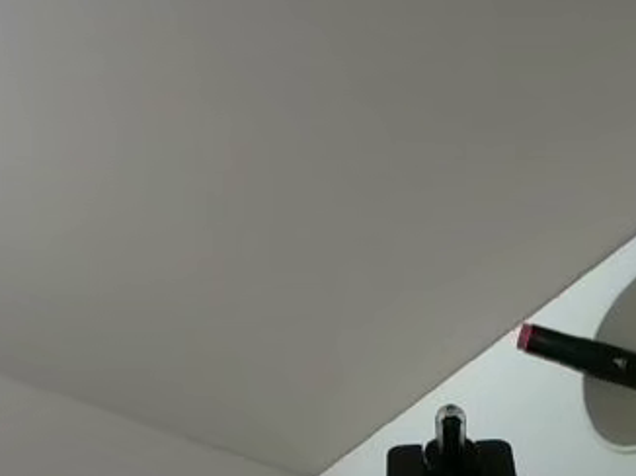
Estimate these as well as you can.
Give the range difference of pixel [225, 352] relative to pixel [601, 389]. I need it in inches.
19.3 in
Pixel [69, 301] and pixel [340, 88]: which one is nearer to the camera?
Pixel [340, 88]
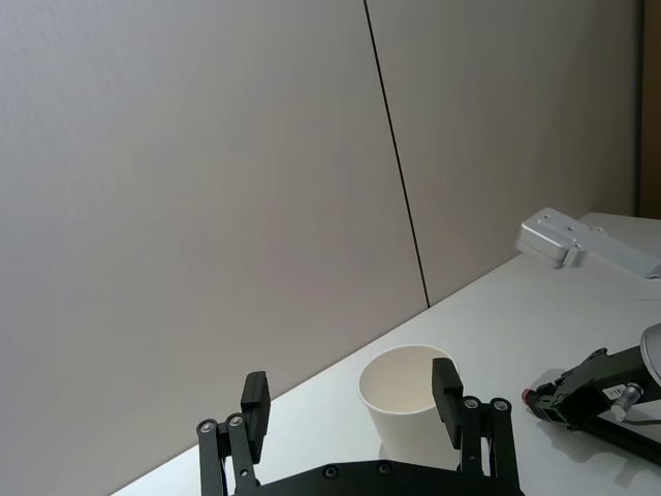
Give the range difference of pixel [578, 39] relative to pixel [25, 198]. I need it in inches.
11.7 in
Pixel [176, 464] and pixel [521, 153]: which one is nearer to the camera?
Pixel [176, 464]
